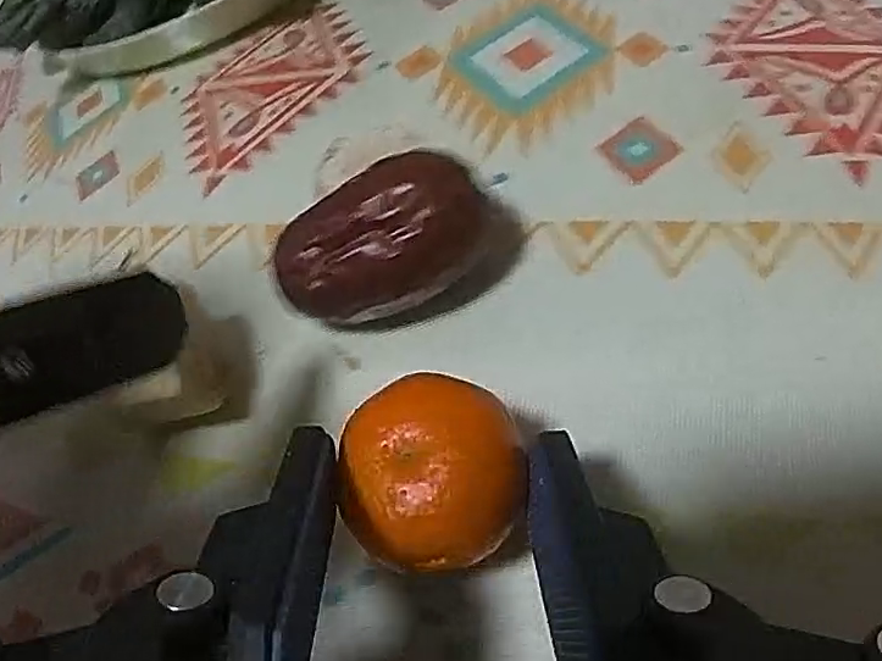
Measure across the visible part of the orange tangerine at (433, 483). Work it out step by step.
Real size ≈ 3.3 cm
Edge pixels: (433, 373), (433, 572)
Size in pixels = 572 - 373 = 199 px
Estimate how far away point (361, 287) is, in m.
0.16
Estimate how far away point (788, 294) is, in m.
0.15
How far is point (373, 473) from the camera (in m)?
0.12
